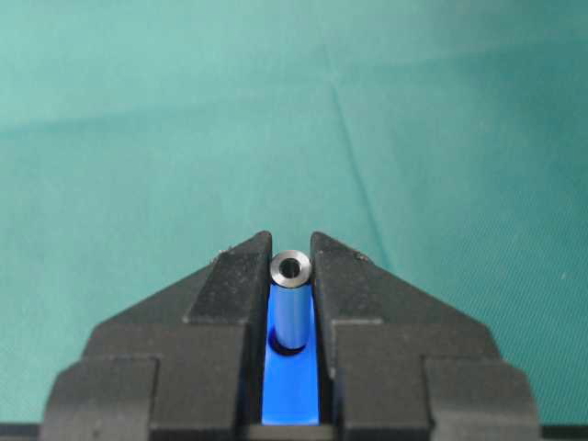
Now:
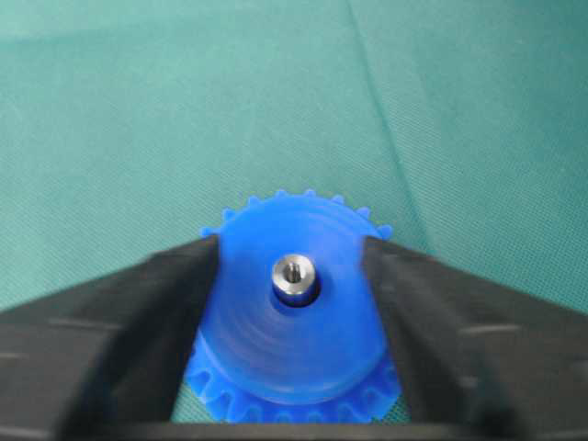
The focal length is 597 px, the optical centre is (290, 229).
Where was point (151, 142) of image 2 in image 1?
[164, 212]
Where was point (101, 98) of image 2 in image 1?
[122, 174]
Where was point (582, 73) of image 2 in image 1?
[534, 151]
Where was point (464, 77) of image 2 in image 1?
[433, 155]
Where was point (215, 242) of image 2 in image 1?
moved
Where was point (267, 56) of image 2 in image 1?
[264, 137]
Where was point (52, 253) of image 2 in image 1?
[79, 308]
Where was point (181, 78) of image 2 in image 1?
[190, 156]
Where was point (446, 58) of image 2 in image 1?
[417, 138]
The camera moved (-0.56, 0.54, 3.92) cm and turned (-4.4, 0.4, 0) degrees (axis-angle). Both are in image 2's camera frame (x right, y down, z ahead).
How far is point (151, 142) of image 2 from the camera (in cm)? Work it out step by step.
In image 1: (164, 212)
Lens distortion: small
Without the rotation = (164, 212) rotated by (4.4, -0.4, 0) degrees = (159, 166)
Disparity in y = 166 - 142 = 24 px
Pixels from centre = 166 - 229 = -63 px
Depth = (focal length * move down - pixels from centre * move ahead) / disparity = (597 * 0.54 - (-63) * 3.92) / 24 = (322.38 - (-246.96)) / 24 = 569.34 / 24 = 23.7 cm
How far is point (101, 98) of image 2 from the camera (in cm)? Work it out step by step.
In image 1: (122, 174)
Lens distortion: small
Without the rotation = (122, 174) rotated by (4.4, -0.4, 0) degrees = (116, 127)
Disparity in y = 127 - 98 = 29 px
Pixels from centre = 127 - 229 = -102 px
Depth = (focal length * move down - pixels from centre * move ahead) / disparity = (597 * 0.54 - (-102) * 3.92) / 29 = (322.38 - (-399.84)) / 29 = 722.22 / 29 = 24.9 cm
